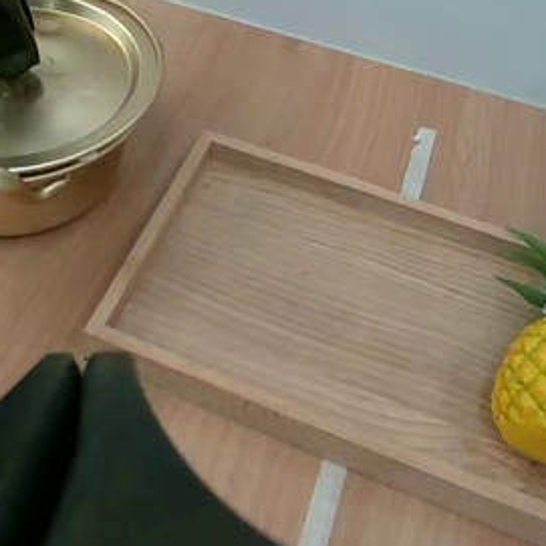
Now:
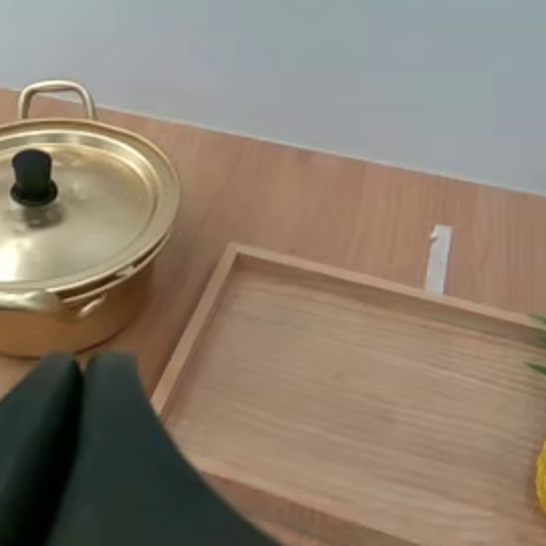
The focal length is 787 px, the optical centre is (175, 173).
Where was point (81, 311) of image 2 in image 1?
[42, 191]
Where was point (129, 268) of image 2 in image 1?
[96, 151]
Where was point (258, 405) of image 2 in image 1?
[220, 300]
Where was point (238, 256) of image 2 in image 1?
[212, 146]
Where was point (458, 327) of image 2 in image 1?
[431, 234]
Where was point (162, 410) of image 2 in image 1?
[120, 298]
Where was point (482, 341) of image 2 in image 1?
[454, 250]
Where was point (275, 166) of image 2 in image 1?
[259, 53]
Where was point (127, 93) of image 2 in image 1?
out of view
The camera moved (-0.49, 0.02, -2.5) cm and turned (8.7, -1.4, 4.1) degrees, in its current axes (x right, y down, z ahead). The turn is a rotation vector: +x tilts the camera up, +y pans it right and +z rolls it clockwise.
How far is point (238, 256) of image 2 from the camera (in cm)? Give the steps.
Same point in image 1: (212, 146)
Lens distortion: small
Without the rotation = (212, 146) rotated by (-8.7, 1.4, -4.1) degrees = (234, 263)
Disparity in y = 263 − 256 = 7 px, too small to triangulate
Depth ≈ 50.2 cm
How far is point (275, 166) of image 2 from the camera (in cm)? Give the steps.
Same point in image 1: (259, 53)
Lens distortion: small
Without the rotation = (259, 53) rotated by (-8.7, 1.4, -4.1) degrees = (273, 167)
Disparity in x = 273 − 275 = -2 px, too small to triangulate
Depth ≈ 61.0 cm
